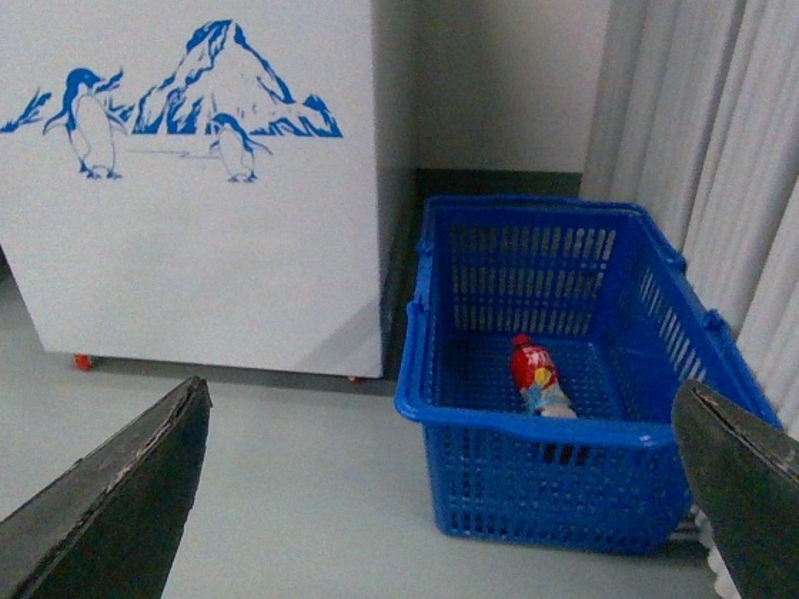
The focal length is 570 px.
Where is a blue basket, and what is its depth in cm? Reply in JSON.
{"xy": [561, 492], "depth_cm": 59.4}
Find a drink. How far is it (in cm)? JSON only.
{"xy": [538, 377], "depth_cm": 78.0}
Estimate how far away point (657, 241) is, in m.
0.749
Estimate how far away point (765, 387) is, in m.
0.523
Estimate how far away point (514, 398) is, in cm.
83.1
